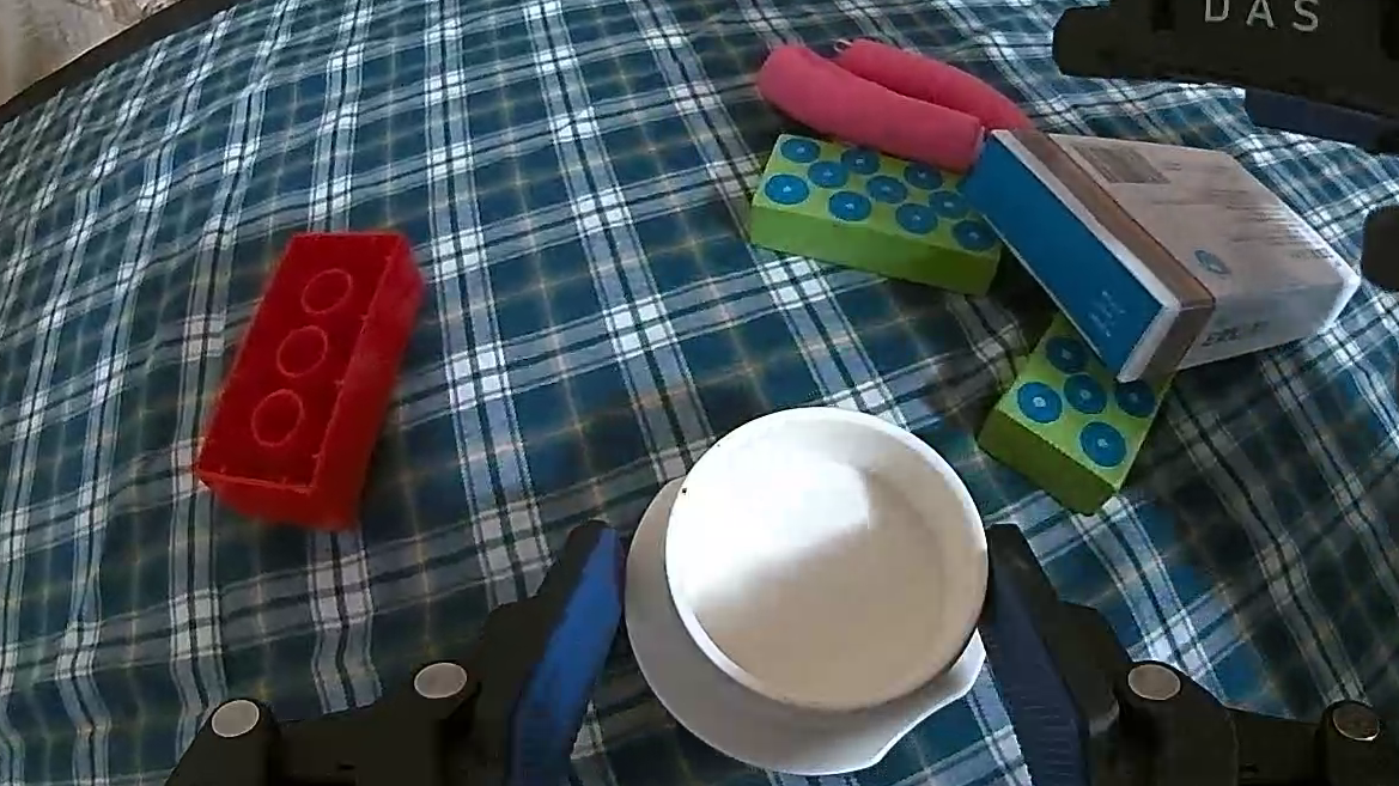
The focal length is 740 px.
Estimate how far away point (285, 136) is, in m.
0.196
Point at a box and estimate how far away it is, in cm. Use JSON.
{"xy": [840, 203], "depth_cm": 17.2}
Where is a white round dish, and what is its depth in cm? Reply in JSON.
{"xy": [827, 560], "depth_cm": 10.8}
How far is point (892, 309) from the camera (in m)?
0.172
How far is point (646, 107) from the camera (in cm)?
21.2
